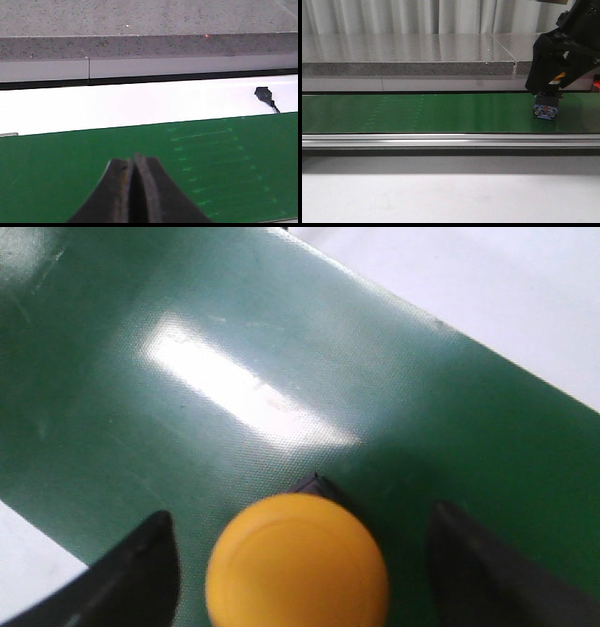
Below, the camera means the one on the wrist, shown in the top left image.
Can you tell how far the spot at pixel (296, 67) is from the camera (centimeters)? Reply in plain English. The spot at pixel (296, 67) lies at roughly 69.4 centimeters from the camera.
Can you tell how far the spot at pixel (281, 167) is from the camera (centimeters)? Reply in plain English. The spot at pixel (281, 167) lies at roughly 40.3 centimeters from the camera.
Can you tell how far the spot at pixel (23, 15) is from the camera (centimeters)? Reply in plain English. The spot at pixel (23, 15) lies at roughly 56.5 centimeters from the camera.
